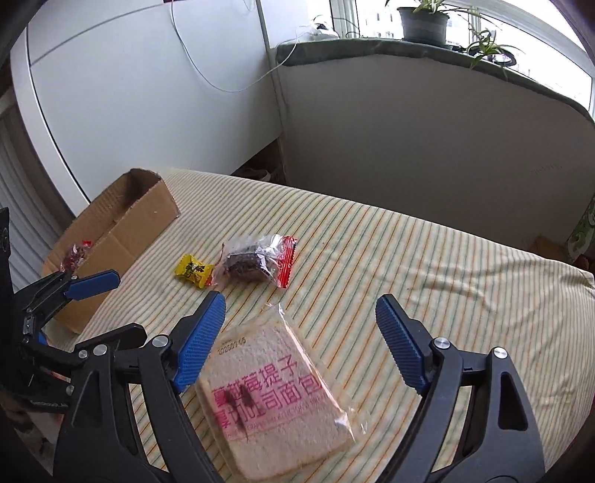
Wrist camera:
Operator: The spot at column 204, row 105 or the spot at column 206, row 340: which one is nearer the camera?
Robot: The spot at column 206, row 340
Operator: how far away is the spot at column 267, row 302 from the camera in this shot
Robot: 0.194 m
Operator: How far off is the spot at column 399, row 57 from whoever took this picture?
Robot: 0.379 m
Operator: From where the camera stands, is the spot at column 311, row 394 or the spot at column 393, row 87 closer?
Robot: The spot at column 311, row 394
